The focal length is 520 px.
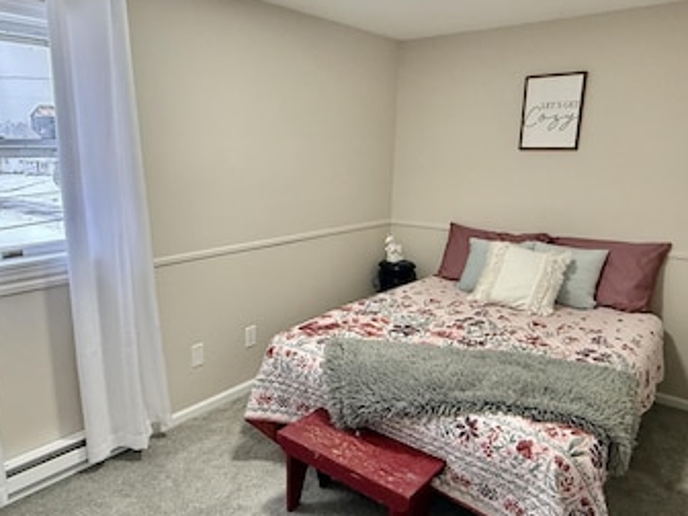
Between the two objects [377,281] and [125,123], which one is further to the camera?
[377,281]

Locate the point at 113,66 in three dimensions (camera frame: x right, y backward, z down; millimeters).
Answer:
(-963, -2108, -793)

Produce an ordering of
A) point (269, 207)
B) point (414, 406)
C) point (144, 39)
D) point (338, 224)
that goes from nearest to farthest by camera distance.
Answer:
1. point (414, 406)
2. point (144, 39)
3. point (269, 207)
4. point (338, 224)

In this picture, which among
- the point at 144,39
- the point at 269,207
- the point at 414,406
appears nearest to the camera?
the point at 414,406

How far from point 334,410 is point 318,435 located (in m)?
0.12

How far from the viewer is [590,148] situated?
3277mm

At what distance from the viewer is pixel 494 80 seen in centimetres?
353

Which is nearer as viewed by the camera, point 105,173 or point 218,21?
point 105,173

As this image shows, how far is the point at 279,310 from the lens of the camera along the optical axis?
10.7ft

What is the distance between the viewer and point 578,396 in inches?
75.8

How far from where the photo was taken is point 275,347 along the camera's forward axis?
2361mm

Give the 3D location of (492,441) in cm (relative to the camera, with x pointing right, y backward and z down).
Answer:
(50, -180, 63)

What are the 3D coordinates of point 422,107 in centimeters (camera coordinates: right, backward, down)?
(55, -388, -109)

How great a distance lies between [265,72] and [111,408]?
1.95 m

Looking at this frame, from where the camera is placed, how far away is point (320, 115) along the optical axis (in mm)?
3336

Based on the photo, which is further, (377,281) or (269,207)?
(377,281)

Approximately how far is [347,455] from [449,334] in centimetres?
89

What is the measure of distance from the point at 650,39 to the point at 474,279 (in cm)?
160

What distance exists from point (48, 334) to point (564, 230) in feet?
9.84

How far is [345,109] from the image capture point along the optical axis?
3.53m

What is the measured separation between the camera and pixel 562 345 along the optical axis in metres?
2.48

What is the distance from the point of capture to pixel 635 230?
3204mm

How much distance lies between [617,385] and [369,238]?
86.6 inches
